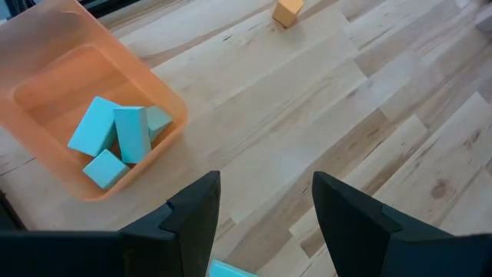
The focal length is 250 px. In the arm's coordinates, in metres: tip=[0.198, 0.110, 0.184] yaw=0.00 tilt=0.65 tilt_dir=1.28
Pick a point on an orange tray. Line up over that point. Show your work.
Orange tray: at (46, 68)
Going straight down, the gripper lands at: (221, 200)
Error right in the picture: about -0.213 m
Error up in the picture: about 0.151 m
Picture right, in the arm's axes = (cos(yaw), sin(yaw)) = (cos(0.00), sin(0.00)) = (1.000, 0.000)
Picture up, in the arm's axes = (-sin(yaw), cos(yaw)) = (0.000, 1.000)
Move = error right * picture right + error up * picture up = -0.213 * (1.000, 0.000) + 0.151 * (0.000, 1.000) = (-0.213, 0.151) m
Target = tip + move = (0.198, 0.110) + (-0.213, 0.151) = (-0.015, 0.261) m
Length of the move = sqrt((-0.213)^2 + 0.151^2) = 0.261 m
Lined up already (within 0.02 m)? 0.261 >= 0.02, so no
